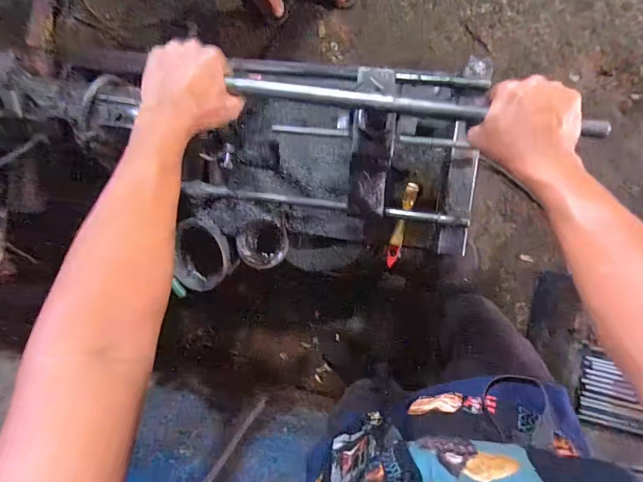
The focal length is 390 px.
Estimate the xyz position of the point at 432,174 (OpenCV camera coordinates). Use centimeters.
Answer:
(18.6, -11.2, 65.4)

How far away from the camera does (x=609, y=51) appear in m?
1.206

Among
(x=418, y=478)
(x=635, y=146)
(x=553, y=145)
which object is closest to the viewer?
(x=418, y=478)

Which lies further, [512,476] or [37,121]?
[37,121]

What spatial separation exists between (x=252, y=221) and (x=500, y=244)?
0.916 metres

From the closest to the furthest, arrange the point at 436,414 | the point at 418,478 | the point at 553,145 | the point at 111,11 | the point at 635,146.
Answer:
1. the point at 418,478
2. the point at 553,145
3. the point at 436,414
4. the point at 635,146
5. the point at 111,11

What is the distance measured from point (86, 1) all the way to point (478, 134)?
1591mm

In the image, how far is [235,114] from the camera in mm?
433

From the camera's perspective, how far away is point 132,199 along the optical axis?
1.051 ft

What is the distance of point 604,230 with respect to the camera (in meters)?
0.314

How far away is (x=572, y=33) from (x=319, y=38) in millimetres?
797

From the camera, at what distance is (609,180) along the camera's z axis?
1.249 metres

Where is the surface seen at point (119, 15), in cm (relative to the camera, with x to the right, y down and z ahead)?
(-70.3, -78.2, 135.4)

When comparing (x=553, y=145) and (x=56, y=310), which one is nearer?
(x=56, y=310)

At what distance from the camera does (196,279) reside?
2.372 ft

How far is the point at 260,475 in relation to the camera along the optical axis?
97.9cm

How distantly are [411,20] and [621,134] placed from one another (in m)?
0.759

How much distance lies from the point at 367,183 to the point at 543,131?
25.0cm

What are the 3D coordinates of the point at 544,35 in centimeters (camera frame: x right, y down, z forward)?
(70.2, -64.8, 122.7)

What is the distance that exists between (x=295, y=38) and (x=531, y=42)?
0.752 meters

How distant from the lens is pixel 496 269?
1.271 m

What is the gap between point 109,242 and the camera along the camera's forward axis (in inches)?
11.69

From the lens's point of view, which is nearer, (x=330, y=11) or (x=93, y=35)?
(x=330, y=11)
